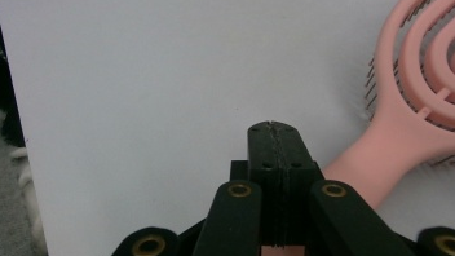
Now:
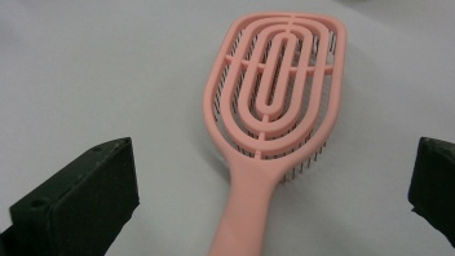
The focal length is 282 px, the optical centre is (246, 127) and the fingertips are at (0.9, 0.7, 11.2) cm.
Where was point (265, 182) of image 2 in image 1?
[413, 150]
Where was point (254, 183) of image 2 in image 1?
[398, 143]
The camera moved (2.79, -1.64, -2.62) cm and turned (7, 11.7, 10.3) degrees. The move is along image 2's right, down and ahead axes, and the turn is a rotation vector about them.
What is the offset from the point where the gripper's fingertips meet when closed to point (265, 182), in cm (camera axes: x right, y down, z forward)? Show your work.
Same point in image 1: (413, 150)
Lens distortion: small
Corrected for the turn = (413, 150) rotated by (-7, -11.7, -10.3) degrees = (348, 158)
Shift in x = 348 - 265 = 83 px
Pixels from centre = 348 - 246 = 102 px
Depth = (focal length * move right - pixels from centre * move ahead) / shift = (282 * 2.79 - 102 * (-2.62)) / 83 = (786.78 - (-267.24)) / 83 = 1054.02 / 83 = 12.7 cm
Right of the camera = (x - centre x) * depth / focal length = (265 - 246) * 12.7 / 282 = 0.9 cm
Down from the camera = (y - centre y) * depth / focal length = (182 - 127) * 12.7 / 282 = 2.5 cm
From the fingertips = (right, down, depth) - fingertips = (0.9, 2.5, 12.7) - (0.9, 0.7, 11.2) = (0.0, 1.8, 1.5) cm
Would the fingertips close on that exact spot? no
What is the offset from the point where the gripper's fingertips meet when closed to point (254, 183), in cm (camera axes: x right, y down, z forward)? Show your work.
Same point in image 1: (398, 143)
Lens distortion: small
Corrected for the turn = (398, 143) rotated by (-7, -11.7, -10.3) degrees = (335, 154)
Shift in x = 335 - 254 = 81 px
Pixels from centre = 335 - 246 = 89 px
Depth = (focal length * move right - pixels from centre * move ahead) / shift = (282 * 2.79 - 89 * (-2.62)) / 81 = (786.78 - (-233.18)) / 81 = 1019.96 / 81 = 12.6 cm
Right of the camera = (x - centre x) * depth / focal length = (254 - 246) * 12.6 / 282 = 0.4 cm
Down from the camera = (y - centre y) * depth / focal length = (183 - 127) * 12.6 / 282 = 2.5 cm
From the fingertips = (right, down, depth) - fingertips = (0.4, 2.5, 12.6) - (0.9, 0.7, 11.2) = (-0.5, 1.8, 1.4) cm
Would the fingertips close on that exact spot? no
